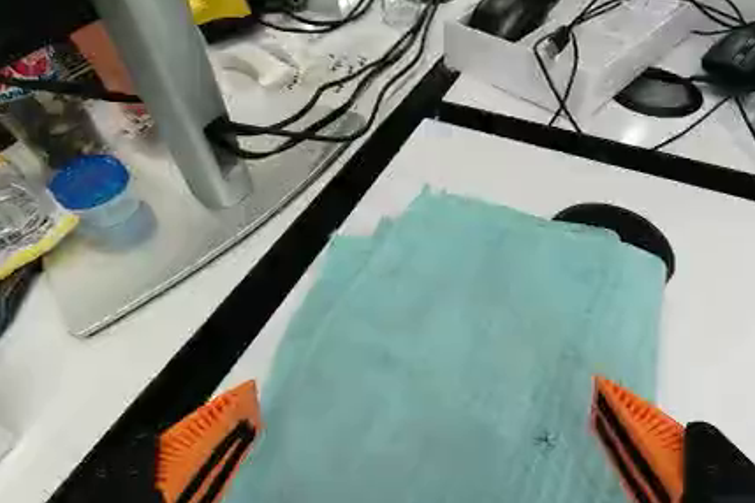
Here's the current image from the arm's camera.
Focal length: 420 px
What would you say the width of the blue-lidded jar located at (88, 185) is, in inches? That'd be about 1.9 in.
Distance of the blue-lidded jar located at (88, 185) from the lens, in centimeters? The camera is 34.7 cm from the blue-lidded jar located at (88, 185).
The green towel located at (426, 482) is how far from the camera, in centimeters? Roughly 18.8 cm from the viewpoint.
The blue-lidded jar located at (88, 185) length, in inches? It comes to about 3.6 in.
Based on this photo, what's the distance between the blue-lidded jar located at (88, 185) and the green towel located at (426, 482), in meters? Just about 0.368 m.
